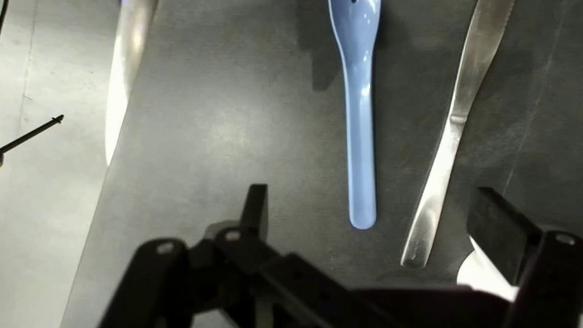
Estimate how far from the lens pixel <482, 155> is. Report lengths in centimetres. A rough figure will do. Roughly 22 centimetres.
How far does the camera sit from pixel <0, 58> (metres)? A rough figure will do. Roughly 1.15 metres.
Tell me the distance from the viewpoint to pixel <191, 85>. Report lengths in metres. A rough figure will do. Roughly 0.22 metres.
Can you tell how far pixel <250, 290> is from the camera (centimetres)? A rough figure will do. Roughly 10 centimetres.
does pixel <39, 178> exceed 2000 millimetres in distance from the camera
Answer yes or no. No.
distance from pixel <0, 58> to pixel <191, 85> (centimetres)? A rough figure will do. Roughly 127 centimetres.
